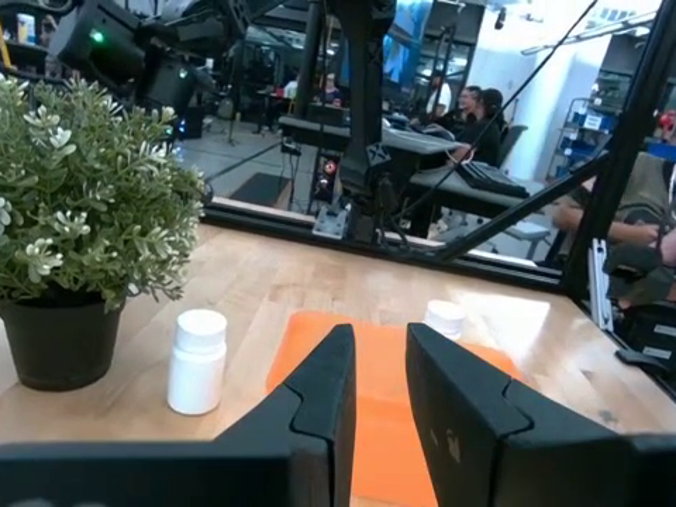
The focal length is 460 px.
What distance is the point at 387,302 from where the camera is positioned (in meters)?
0.597

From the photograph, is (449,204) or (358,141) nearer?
(358,141)

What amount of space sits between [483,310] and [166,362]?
42.2cm

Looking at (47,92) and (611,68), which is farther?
(611,68)

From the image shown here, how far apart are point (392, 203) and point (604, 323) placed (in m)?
0.362

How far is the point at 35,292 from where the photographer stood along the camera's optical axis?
273mm

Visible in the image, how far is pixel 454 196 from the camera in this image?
1216 mm

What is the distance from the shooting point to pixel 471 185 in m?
1.243

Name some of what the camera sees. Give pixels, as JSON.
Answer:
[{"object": "table", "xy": [514, 202]}]

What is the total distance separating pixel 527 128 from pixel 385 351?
13.346 feet

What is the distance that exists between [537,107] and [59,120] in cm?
426.1

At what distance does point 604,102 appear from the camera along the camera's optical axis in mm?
3754

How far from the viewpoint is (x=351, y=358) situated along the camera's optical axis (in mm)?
86

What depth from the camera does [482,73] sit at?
3980 millimetres

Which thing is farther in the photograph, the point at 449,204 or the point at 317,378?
the point at 449,204

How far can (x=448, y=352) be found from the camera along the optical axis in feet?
0.286

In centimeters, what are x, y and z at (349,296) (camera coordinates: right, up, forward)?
(1.5, -5.6, 58.9)

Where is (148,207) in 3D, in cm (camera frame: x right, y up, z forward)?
(-12.2, 2.9, 29.3)
